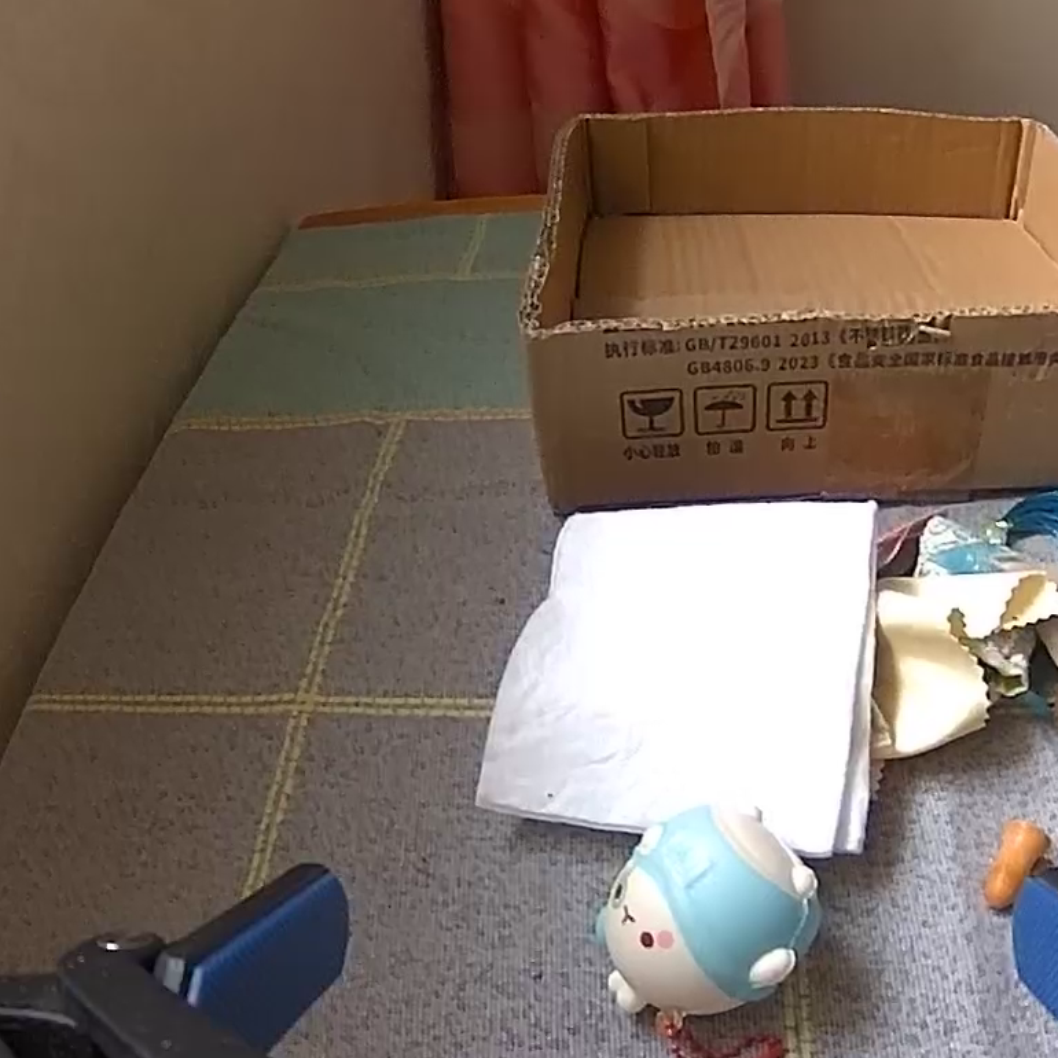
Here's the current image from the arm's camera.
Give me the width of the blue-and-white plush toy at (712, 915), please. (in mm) I'd say 51 millimeters.
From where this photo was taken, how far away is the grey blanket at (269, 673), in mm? It's about 319 millimeters away.
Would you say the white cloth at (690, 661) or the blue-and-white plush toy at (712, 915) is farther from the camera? The white cloth is further.
